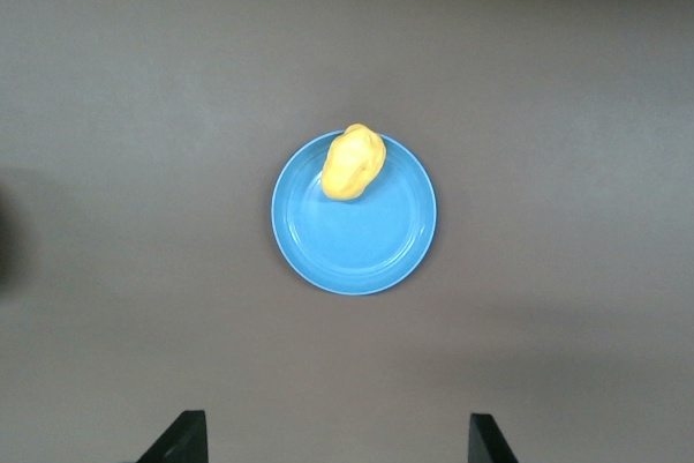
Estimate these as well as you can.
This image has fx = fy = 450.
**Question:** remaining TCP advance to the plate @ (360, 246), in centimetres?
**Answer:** 40.4

